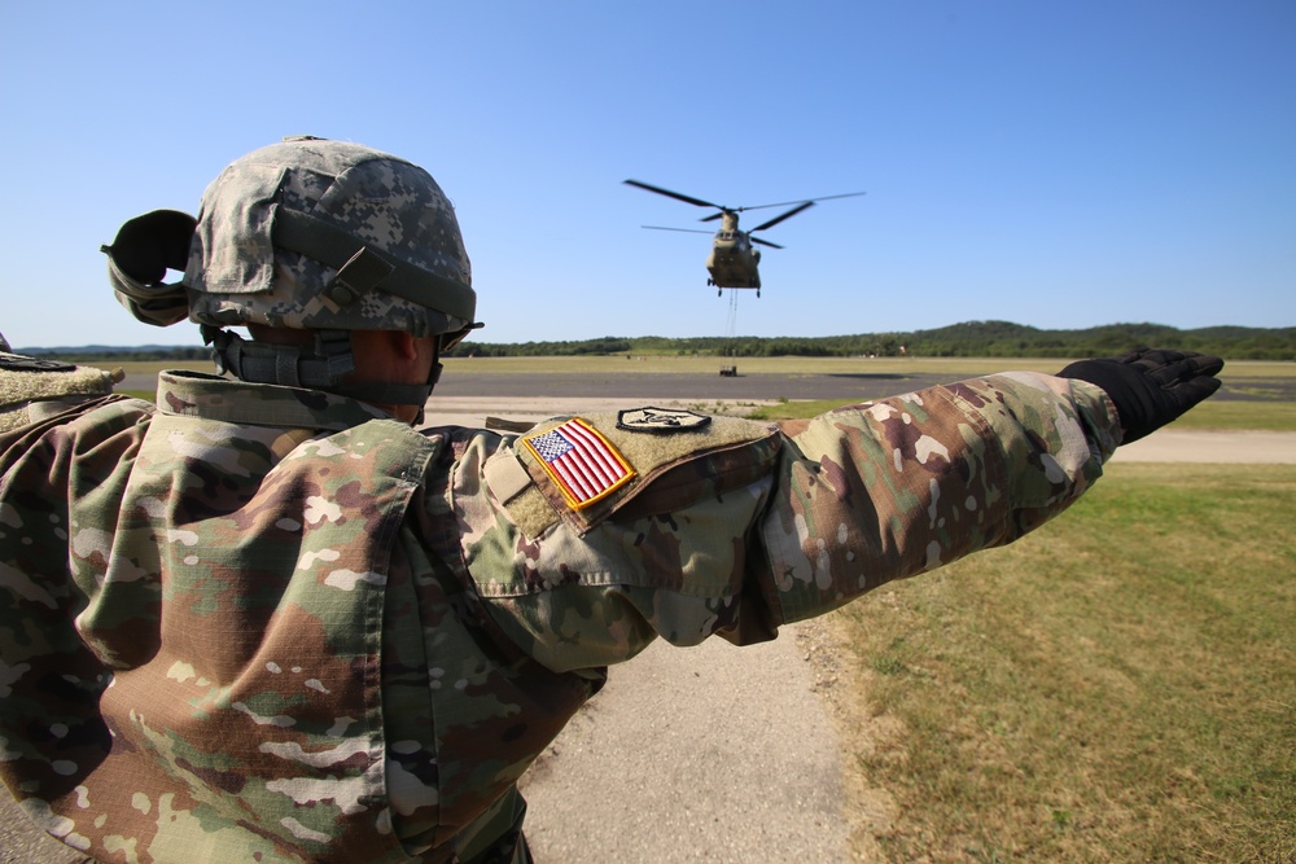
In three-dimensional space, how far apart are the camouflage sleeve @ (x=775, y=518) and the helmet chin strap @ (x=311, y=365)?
It comes to 442 mm.

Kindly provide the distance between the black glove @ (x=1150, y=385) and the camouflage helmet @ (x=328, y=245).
It's about 770 mm.

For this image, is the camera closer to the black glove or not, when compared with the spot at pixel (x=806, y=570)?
no

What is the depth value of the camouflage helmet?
Close to 764 mm.

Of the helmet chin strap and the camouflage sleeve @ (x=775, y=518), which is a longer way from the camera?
The helmet chin strap is further.

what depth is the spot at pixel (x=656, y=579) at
It's roughly 614 mm from the lens.

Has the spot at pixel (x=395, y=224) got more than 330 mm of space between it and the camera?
yes

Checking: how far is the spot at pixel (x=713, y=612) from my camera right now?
Roughly 626 mm.

